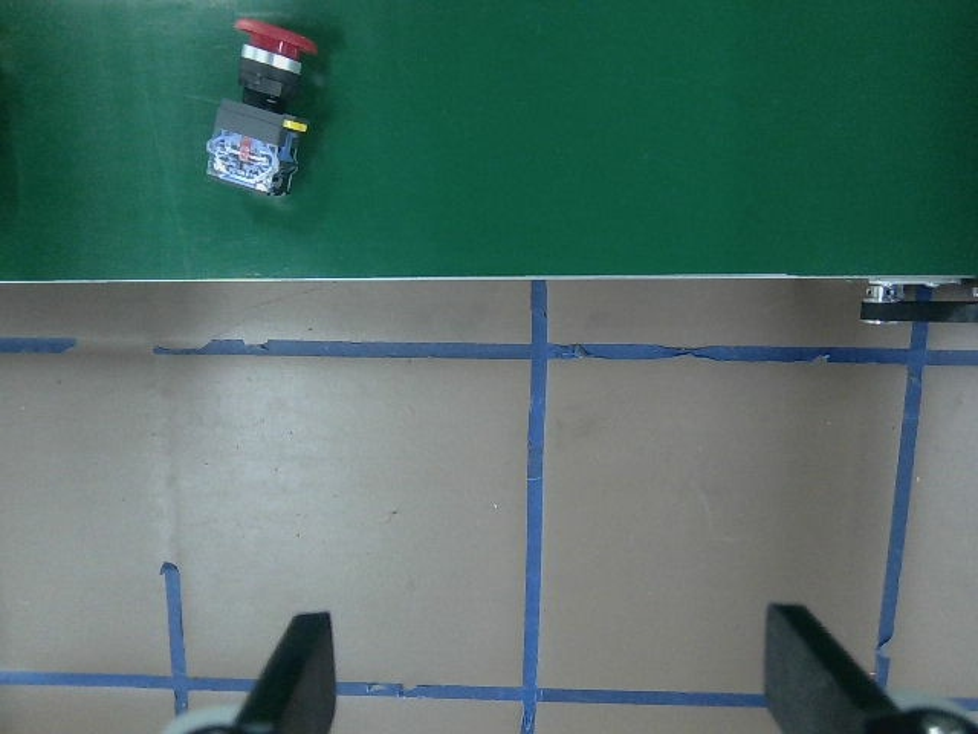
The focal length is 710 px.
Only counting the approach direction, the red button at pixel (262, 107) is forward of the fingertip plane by 0.218 m.
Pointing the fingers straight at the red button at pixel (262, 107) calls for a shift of 0.129 m left and 0.166 m up.
